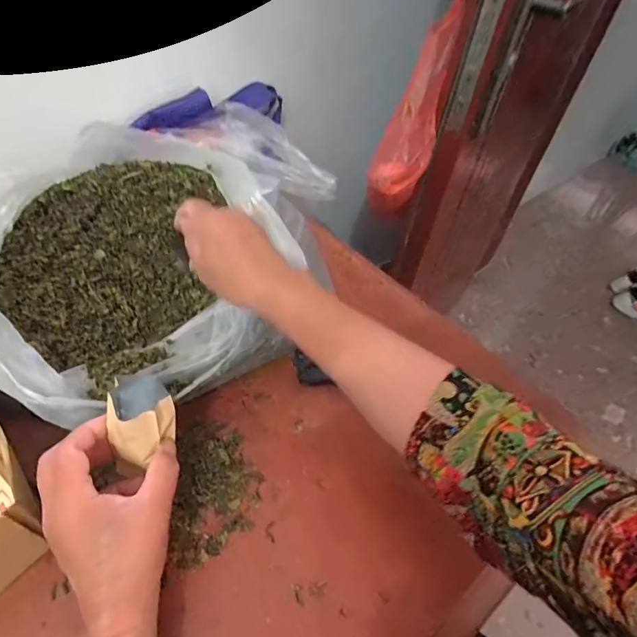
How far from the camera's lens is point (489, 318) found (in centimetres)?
160.7

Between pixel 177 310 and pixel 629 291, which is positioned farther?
pixel 629 291

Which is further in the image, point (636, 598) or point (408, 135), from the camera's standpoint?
point (408, 135)

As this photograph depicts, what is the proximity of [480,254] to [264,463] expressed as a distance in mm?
1374

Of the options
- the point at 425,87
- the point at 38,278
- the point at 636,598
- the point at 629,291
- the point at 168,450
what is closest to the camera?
the point at 636,598

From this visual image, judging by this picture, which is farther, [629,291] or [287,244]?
[629,291]

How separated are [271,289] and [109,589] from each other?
232 mm

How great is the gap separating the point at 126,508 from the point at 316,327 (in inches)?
7.30

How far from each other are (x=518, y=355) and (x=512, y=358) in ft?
0.096

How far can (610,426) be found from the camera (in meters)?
1.355

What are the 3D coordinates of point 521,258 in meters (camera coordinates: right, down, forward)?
(0.770, -0.227, 1.696)

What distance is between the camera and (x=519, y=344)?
5.031ft

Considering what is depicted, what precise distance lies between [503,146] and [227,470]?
131.7cm

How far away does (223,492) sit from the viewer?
38.8cm

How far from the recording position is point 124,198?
1.624 feet

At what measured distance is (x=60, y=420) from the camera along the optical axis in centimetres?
34.7

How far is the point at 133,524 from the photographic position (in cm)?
28.7

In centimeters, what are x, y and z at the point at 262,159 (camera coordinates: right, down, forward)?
(-8.5, -23.9, 65.1)

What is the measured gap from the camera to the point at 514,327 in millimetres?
1538

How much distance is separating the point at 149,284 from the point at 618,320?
171.0cm

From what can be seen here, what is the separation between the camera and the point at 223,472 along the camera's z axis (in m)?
0.399

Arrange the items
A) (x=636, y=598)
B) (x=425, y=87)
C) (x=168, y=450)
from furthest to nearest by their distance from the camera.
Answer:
(x=425, y=87) → (x=168, y=450) → (x=636, y=598)

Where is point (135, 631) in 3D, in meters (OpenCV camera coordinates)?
(-0.115, 0.197, 0.269)
